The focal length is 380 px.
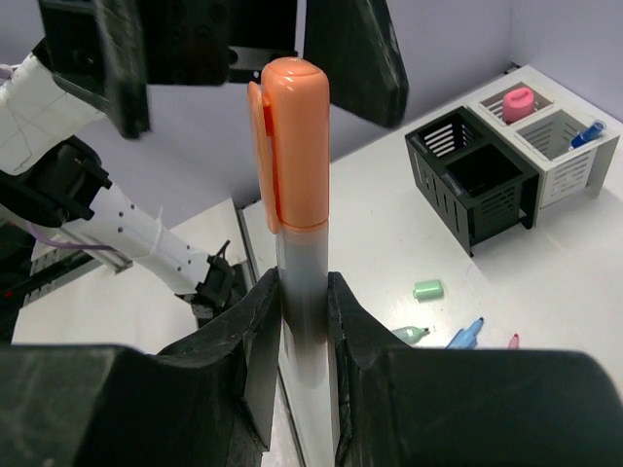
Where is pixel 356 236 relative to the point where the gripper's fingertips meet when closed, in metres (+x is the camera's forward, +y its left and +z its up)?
(0.559, -0.074, 0.008)

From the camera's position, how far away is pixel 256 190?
0.892 m

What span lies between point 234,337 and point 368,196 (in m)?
0.688

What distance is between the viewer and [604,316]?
496 millimetres

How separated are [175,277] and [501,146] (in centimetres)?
50.7

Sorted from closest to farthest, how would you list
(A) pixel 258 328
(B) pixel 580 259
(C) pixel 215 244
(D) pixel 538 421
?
(D) pixel 538 421 < (A) pixel 258 328 < (B) pixel 580 259 < (C) pixel 215 244

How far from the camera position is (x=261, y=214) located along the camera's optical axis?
831mm

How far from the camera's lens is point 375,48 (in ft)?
0.345

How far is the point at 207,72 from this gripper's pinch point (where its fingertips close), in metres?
0.094

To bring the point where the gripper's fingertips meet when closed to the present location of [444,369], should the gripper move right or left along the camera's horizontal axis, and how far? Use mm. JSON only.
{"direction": "right", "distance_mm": 17}

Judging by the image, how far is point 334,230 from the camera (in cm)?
73.6

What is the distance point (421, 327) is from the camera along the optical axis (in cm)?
57.0

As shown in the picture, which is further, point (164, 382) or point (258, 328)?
point (258, 328)

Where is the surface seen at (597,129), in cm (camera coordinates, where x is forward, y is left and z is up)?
(49.3, -36.2, 13.2)

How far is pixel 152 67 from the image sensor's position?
147mm

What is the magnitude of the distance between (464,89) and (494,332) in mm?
589

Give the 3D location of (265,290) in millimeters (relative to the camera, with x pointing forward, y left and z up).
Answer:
(116, 17, -18)

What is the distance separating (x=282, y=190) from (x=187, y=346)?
1.81 inches

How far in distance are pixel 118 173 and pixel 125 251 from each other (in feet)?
1.088

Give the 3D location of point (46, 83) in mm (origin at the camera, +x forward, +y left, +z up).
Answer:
(272, 197, 106)

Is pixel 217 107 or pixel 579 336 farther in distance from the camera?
pixel 217 107

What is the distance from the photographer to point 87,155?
435mm

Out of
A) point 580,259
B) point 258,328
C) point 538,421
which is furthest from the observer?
point 580,259

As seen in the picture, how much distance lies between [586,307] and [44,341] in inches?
40.33

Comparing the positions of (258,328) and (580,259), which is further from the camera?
(580,259)

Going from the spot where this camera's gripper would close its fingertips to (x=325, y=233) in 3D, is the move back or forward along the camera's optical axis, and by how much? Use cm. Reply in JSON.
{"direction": "back", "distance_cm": 3.6}

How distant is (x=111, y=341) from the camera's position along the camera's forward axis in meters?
0.761
